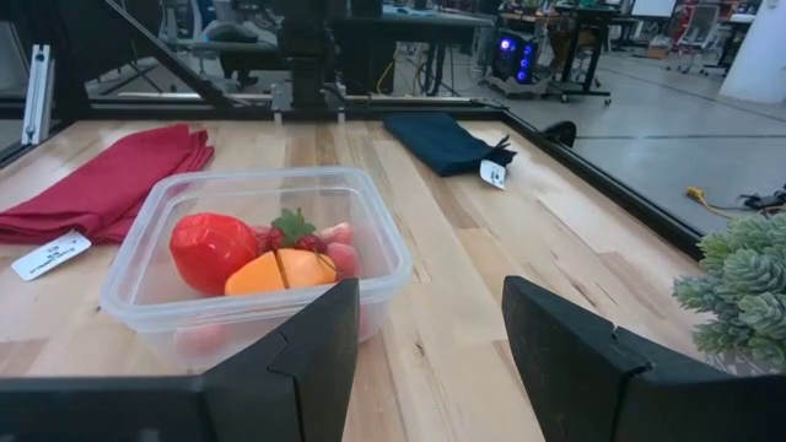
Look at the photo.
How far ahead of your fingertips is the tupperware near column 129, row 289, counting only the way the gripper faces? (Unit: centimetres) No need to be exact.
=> 9
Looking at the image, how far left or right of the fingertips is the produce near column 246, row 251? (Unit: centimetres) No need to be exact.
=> left by 12
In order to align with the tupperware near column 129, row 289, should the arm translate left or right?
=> left
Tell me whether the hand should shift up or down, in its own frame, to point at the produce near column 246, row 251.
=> down
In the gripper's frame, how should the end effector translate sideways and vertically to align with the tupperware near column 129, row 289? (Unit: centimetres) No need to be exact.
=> left by 15, down by 5
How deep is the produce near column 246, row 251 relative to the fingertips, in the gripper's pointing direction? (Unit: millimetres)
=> 170
